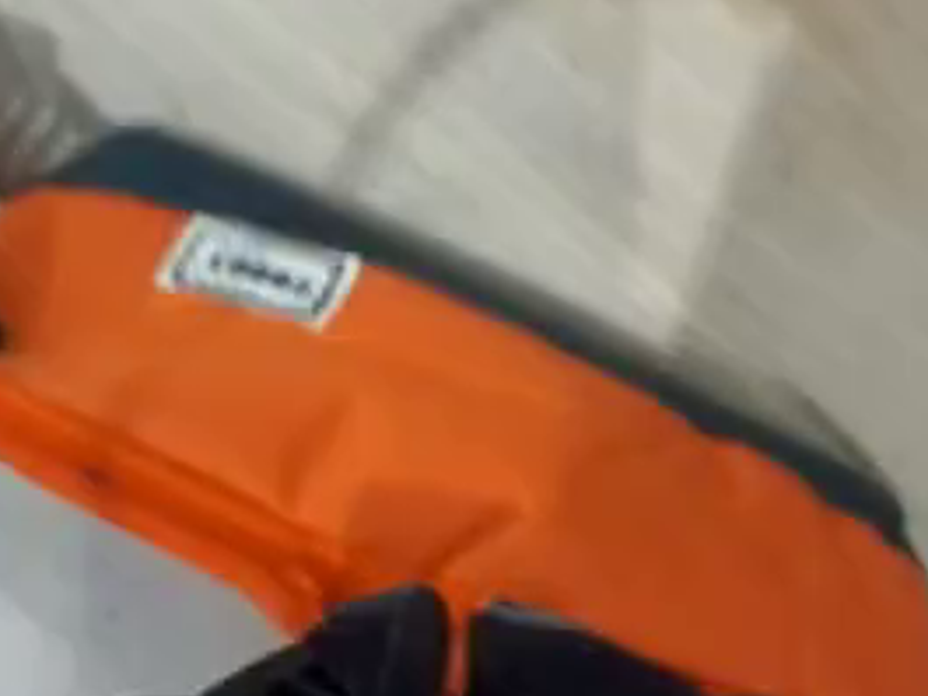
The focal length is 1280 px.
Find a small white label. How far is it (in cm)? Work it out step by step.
Location: (236, 264)
Edges: (173, 248), (346, 293)
Size in pixels = sqrt((346 - 173)^2 + (293 - 248)^2) = 179 px
Physical size ≈ 3.8 cm
Depth = focal length * physical size / size in pixels = 1280 * 3.8 / 179 = 27.2 cm
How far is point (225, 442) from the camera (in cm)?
22.7
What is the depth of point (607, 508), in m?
0.233
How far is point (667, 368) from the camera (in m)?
0.294
